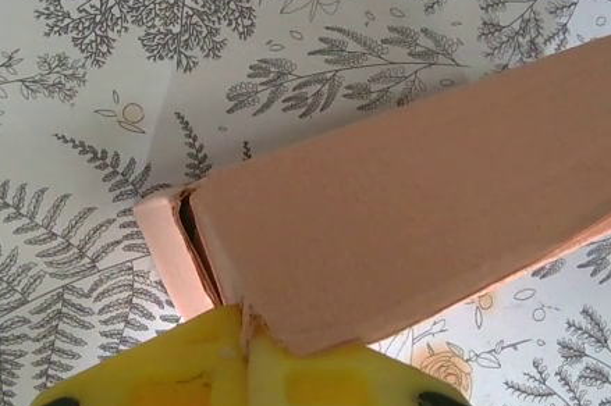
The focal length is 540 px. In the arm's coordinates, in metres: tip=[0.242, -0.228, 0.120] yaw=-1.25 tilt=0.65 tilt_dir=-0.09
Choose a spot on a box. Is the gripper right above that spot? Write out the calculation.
Box: at (443, 206)
Going straight down, the gripper lands at: (165, 276)
Gap right in the picture ≈ 0.033 m
Gap up in the picture ≈ 0.022 m
Picture right, in the arm's axes = (cos(yaw), sin(yaw)) = (cos(-1.25), sin(-1.25)) = (0.315, -0.949)
Picture up, in the arm's axes = (-sin(yaw), cos(yaw)) = (0.949, 0.315)
Move = gap right * picture right + gap up * picture up = 0.033 * (0.315, -0.949) + 0.022 * (0.949, 0.315) = (0.031, -0.024) m
Target = tip + move = (0.242, -0.228) + (0.031, -0.024) = (0.273, -0.252) m
Length of the move = sqrt(0.031^2 + (-0.024)^2) = 0.039 m
Lined up (within 0.02 m)? 0.039 >= 0.02, so no
